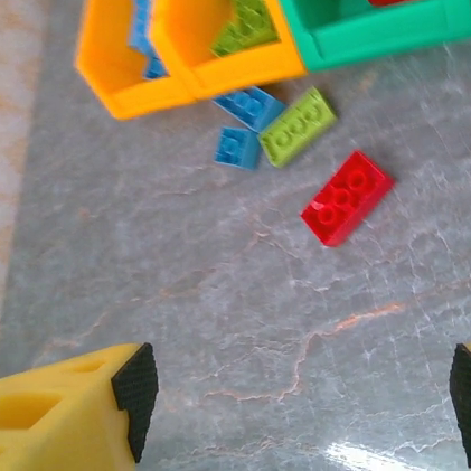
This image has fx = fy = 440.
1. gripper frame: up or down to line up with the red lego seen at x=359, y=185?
Down.
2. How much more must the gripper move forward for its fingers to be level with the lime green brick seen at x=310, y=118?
270 millimeters.
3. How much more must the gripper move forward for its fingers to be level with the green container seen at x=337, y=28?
250 millimeters.
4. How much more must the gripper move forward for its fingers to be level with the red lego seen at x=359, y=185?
209 millimeters.
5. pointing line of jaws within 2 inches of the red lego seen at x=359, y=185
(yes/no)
No.
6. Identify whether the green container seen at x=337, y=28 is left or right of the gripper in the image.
Right.
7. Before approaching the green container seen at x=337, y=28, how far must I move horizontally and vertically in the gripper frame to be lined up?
24 millimeters right, 47 millimeters up.
